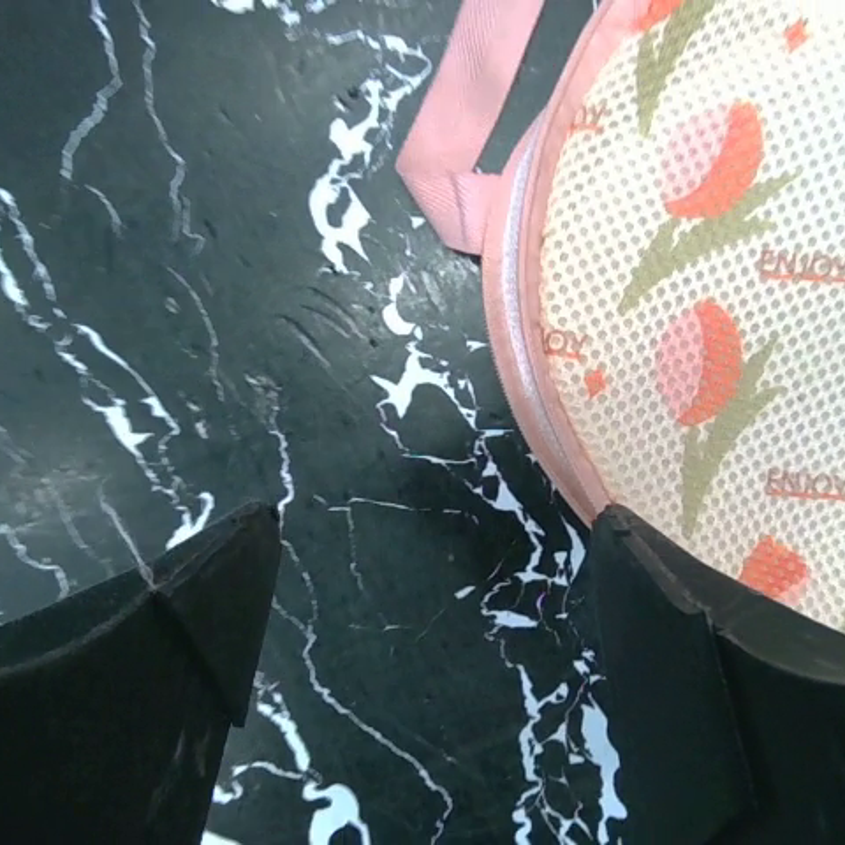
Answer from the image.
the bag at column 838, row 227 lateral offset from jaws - Right by 10 cm
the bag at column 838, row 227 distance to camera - 18 cm
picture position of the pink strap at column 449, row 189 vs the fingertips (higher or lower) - Higher
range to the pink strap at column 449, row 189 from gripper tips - 11 cm
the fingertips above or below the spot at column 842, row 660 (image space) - Above
